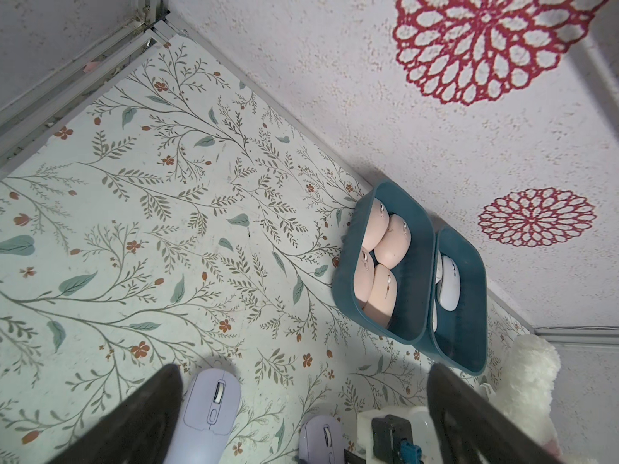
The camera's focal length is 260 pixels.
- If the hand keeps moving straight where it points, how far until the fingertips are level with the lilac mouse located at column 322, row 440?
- 12.0 cm
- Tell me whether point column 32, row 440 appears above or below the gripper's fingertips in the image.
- below
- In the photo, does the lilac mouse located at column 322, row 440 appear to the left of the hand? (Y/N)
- N
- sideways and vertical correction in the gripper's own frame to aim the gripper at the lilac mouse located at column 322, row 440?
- 1.9 cm right / 28.8 cm down
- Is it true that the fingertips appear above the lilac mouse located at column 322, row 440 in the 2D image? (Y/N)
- Y
